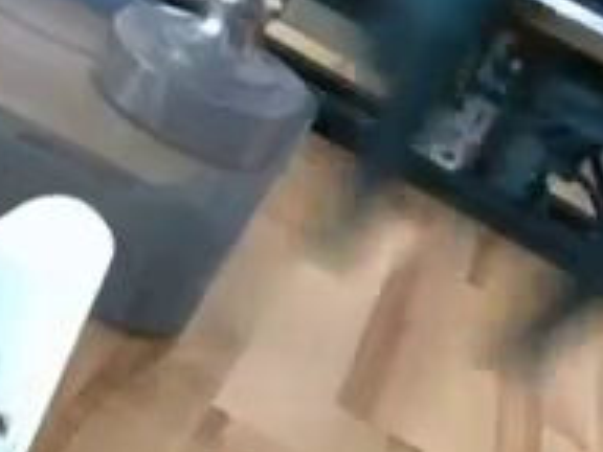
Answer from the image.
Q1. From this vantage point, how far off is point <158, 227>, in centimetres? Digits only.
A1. 38.9

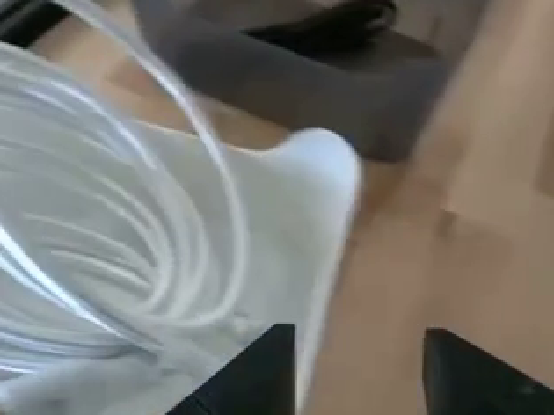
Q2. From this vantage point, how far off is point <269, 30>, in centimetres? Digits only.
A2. 38.3

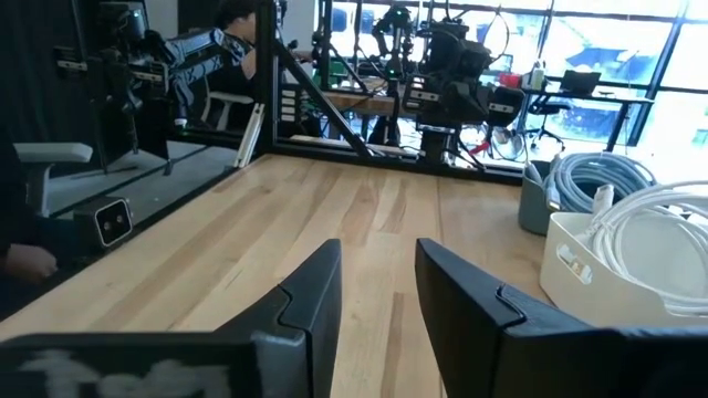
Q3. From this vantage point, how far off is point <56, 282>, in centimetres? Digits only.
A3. 34.5

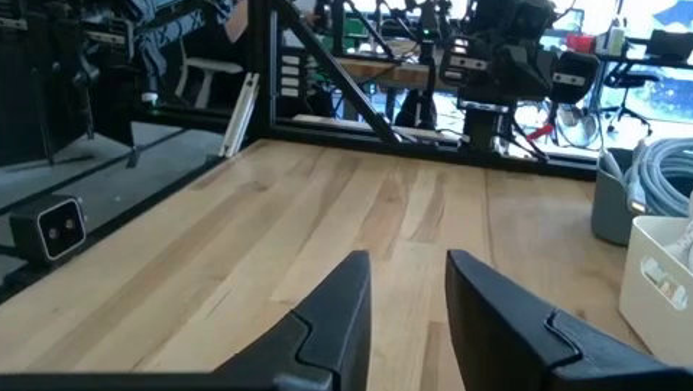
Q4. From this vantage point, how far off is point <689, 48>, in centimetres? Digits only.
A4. 333.6

